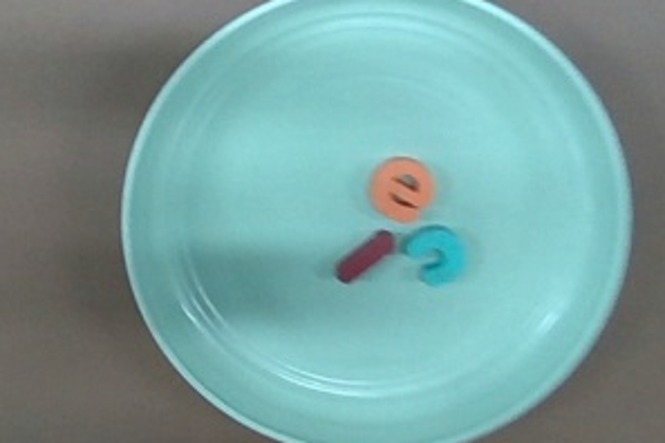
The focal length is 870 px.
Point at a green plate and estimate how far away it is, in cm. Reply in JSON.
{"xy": [265, 184], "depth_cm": 35.9}
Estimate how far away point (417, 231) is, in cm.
35.8
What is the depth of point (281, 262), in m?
0.37
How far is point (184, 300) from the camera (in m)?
0.36
